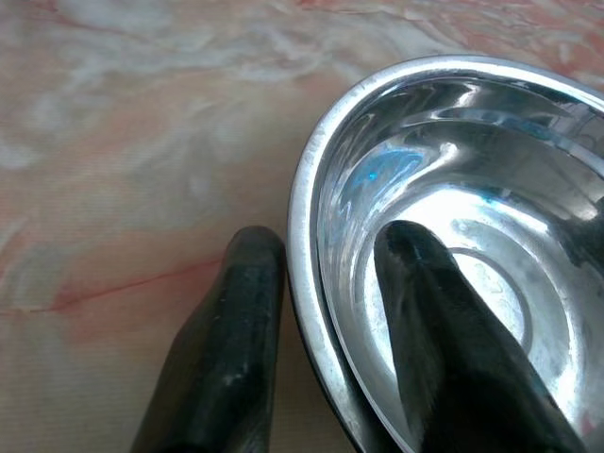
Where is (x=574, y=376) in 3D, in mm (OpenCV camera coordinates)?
(98, 55, 137)

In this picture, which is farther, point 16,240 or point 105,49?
point 105,49

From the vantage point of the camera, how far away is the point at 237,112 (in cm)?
16.8

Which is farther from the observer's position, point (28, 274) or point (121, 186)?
point (121, 186)

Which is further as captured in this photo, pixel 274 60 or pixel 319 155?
pixel 274 60

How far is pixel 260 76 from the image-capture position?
18.2 cm

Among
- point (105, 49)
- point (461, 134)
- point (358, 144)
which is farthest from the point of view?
point (105, 49)

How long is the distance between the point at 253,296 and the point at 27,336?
0.273 ft

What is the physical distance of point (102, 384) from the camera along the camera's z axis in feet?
0.354

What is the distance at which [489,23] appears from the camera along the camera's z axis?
0.248 meters

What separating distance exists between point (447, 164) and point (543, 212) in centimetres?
4.5

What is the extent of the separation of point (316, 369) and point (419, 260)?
32mm

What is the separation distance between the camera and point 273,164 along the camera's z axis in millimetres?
156

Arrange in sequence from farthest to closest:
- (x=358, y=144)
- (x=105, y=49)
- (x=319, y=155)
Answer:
(x=105, y=49), (x=358, y=144), (x=319, y=155)

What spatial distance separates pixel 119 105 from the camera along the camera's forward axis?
0.521 ft

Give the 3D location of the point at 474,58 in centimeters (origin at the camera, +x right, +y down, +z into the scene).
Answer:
(5.7, -5.5, 12.7)

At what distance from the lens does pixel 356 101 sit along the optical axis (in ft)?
0.369

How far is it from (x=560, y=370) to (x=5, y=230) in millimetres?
198

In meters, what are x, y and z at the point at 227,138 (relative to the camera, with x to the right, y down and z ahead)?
(-0.032, -0.036, 0.160)

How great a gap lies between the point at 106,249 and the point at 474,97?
0.447 ft

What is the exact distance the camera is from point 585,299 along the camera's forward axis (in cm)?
14.7

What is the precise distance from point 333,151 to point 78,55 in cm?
13.8

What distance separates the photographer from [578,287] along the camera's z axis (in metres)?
0.149
